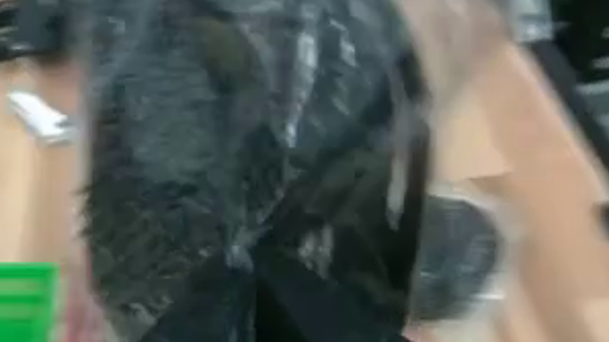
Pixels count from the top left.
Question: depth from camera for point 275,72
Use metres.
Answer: 0.124m

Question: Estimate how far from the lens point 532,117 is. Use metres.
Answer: 0.512m

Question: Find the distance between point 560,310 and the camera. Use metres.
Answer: 0.418m

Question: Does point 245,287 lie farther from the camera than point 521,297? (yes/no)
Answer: No

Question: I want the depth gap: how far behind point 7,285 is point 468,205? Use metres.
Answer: 0.062m

